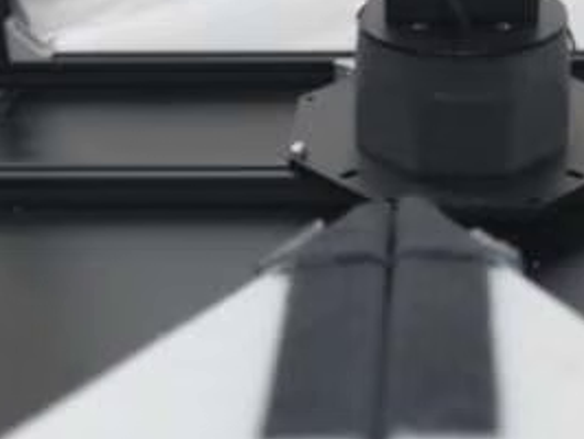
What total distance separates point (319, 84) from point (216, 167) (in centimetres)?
16.0

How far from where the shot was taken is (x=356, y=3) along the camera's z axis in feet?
3.308

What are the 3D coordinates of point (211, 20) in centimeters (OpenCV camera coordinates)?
(-5.7, -14.2, 100.9)

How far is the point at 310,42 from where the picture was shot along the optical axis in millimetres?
999

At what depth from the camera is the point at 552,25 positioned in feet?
2.436

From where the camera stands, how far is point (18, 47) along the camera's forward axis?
98.7 cm

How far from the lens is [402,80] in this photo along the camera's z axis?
0.740 metres

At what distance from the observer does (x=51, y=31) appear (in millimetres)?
1003

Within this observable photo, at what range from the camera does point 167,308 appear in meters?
0.729

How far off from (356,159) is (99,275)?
0.513ft

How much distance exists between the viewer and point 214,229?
80.2cm

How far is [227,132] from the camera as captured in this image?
2.981 feet

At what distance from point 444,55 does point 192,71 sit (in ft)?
0.959

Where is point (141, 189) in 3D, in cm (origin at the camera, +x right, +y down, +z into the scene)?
(-8.8, -1.7, 82.9)

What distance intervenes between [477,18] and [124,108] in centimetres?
30.5

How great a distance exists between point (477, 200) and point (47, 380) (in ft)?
0.790

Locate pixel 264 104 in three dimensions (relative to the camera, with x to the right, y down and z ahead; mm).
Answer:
(-18, -78, 951)
